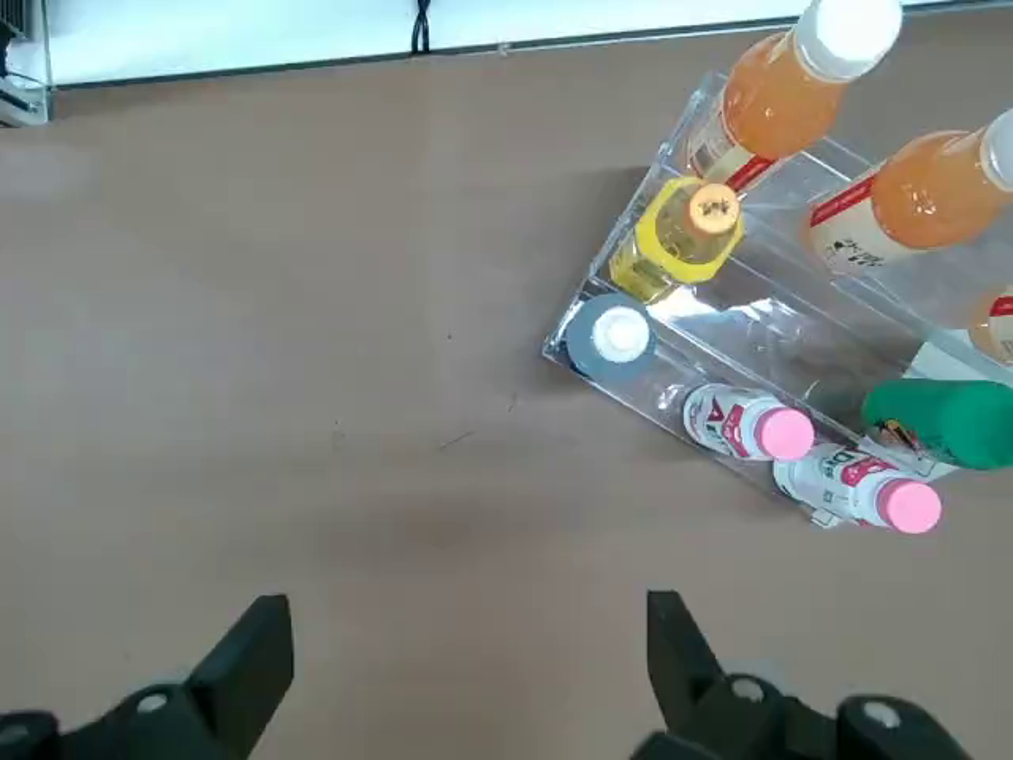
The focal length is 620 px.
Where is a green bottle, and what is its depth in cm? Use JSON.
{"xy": [952, 420], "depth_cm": 43.6}
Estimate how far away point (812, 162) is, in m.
0.456
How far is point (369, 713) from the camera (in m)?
0.674
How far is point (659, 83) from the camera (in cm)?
64.3
